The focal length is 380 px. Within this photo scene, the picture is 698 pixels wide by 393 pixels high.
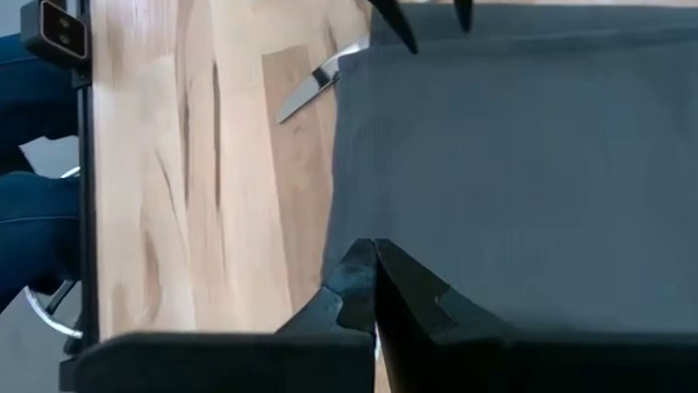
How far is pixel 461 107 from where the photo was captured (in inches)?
11.22

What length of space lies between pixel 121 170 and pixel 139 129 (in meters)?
0.042

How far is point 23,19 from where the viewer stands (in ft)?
1.087

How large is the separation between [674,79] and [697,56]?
0.020m

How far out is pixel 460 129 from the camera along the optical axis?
283mm

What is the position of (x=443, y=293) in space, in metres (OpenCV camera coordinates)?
(0.018, 0.018, 0.071)

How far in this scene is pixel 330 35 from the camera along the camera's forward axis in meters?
0.318

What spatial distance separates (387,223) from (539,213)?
0.106 meters

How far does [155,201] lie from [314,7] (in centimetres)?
22.5

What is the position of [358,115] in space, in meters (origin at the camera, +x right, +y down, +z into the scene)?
(0.008, -0.065, 0.302)

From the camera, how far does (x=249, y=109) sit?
326 mm

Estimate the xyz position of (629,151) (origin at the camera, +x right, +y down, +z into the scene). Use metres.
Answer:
(0.189, -0.030, 0.256)

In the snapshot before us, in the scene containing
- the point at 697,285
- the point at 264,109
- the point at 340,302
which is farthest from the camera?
the point at 264,109

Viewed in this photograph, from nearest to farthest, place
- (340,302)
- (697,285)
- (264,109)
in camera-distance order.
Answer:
1. (340,302)
2. (697,285)
3. (264,109)

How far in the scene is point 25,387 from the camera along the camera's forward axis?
1.104m

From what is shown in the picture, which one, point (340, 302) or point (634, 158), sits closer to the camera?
point (340, 302)

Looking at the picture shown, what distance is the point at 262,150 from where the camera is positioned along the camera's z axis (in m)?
0.318

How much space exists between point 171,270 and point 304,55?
0.220m

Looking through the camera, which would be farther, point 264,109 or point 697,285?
point 264,109

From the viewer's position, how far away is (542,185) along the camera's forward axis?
26.6 centimetres

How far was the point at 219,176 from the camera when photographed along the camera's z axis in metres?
0.325

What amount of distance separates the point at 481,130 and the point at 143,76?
0.315 m

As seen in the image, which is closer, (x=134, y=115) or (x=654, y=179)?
(x=654, y=179)
